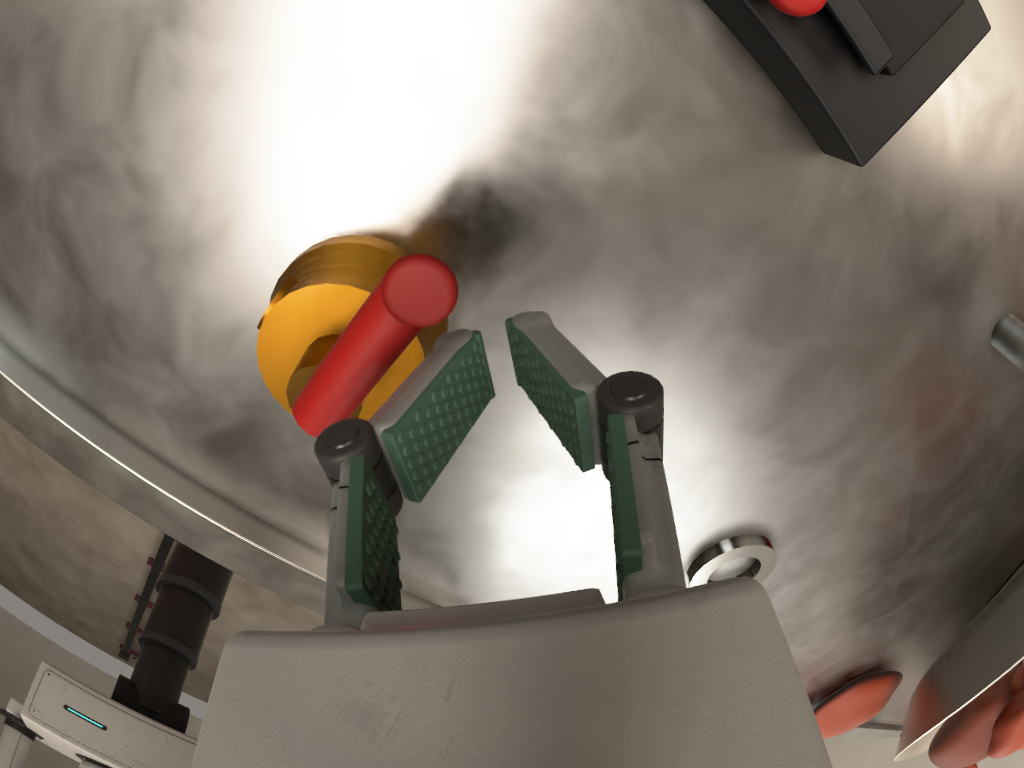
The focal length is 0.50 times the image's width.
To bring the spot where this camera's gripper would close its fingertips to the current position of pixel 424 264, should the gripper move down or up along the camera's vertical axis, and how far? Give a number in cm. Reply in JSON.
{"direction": "up", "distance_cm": 2.4}

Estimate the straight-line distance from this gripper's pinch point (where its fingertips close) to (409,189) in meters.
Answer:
0.085

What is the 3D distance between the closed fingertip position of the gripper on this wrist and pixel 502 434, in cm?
10.5

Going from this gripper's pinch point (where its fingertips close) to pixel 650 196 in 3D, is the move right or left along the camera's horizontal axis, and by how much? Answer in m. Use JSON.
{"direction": "right", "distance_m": 0.061}

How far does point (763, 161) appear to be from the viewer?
0.185 metres

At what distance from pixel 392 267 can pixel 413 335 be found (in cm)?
2.3

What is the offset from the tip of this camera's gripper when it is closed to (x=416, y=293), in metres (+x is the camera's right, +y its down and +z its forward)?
(-0.019, -0.018, -0.031)

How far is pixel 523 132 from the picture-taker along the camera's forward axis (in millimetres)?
179

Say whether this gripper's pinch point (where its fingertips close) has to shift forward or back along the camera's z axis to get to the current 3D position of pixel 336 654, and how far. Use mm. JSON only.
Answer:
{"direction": "back", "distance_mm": 101}

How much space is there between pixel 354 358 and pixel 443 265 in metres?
0.039

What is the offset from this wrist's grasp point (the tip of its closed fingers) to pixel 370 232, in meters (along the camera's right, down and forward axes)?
(-0.052, -0.056, 0.040)

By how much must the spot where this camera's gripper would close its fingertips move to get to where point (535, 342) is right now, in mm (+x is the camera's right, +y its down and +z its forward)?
(12, -6, -17)

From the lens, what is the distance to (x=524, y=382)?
0.159 m

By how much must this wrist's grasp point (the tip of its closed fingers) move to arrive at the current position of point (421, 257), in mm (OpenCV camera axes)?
(-17, -26, -35)

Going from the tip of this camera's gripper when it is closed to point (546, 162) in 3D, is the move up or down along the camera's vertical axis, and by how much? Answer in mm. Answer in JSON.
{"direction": "up", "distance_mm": 80}

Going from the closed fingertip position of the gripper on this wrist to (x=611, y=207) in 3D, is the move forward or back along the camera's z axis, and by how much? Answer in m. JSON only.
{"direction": "forward", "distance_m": 0.038}

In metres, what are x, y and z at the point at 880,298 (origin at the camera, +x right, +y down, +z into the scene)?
(0.194, -0.045, 0.221)

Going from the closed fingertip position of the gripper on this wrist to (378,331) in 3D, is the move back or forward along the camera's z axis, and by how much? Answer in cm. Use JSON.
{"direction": "back", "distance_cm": 2.2}

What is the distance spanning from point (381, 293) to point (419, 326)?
0.52 inches

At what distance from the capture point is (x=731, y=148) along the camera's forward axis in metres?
0.182
